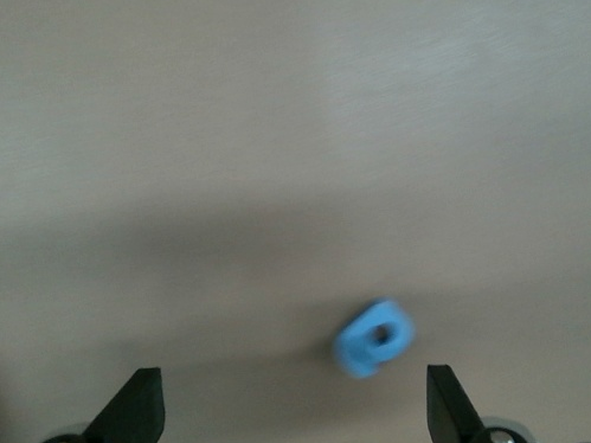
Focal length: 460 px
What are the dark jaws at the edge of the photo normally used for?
They are used to grip objects and pick them up.
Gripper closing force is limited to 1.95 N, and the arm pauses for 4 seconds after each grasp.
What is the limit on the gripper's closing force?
1.95 N
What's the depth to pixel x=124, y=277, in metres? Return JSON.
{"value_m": 0.211}
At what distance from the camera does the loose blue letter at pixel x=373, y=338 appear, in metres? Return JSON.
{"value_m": 0.205}
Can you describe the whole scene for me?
A small blue piece with a hole in it lies on a plain greyish-beige surface with soft shadows across it. The dark tips of a gripper show at the bottom edge on the left and right. The picture is slightly blurry and nothing else is lying on the surface.
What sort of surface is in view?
A plain greyish-beige surface
